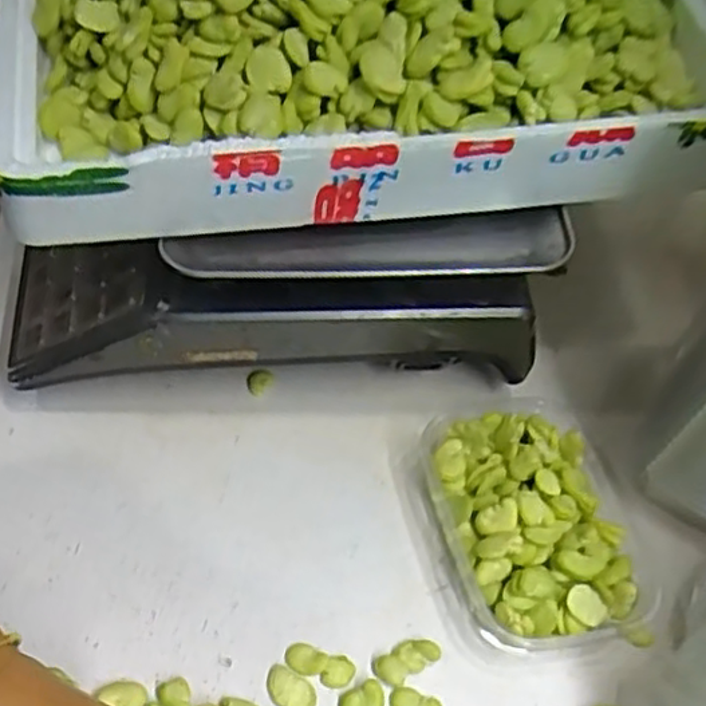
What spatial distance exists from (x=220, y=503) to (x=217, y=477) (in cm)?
1.8

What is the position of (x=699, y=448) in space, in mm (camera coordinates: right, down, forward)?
(194, 60, 503)

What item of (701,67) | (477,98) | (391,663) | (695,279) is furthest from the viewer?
(695,279)

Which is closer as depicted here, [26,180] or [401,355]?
[26,180]

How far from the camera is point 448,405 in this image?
1.874ft

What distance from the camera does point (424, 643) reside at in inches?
18.09

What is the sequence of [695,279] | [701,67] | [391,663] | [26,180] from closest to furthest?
[26,180] < [391,663] < [701,67] < [695,279]

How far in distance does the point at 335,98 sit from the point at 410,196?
0.067 m

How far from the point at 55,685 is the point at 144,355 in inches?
8.64

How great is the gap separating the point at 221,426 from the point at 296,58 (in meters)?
0.226

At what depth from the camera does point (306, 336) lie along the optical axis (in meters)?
0.511

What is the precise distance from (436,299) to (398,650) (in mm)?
207

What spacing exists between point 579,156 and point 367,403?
0.190 meters

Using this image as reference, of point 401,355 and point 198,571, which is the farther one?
point 401,355

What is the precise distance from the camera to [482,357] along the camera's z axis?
1.822ft

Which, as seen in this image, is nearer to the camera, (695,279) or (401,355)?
(401,355)

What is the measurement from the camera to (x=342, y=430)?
0.552m

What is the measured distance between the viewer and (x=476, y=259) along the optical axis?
0.508 metres

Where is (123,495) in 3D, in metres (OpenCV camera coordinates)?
(-0.150, 0.092, 0.500)

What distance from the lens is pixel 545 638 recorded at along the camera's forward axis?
45.6 centimetres

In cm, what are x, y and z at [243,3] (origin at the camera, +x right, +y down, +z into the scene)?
(-6.4, -18.5, 46.8)

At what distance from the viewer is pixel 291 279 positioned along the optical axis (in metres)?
0.468

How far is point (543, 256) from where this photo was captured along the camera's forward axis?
51.6 cm
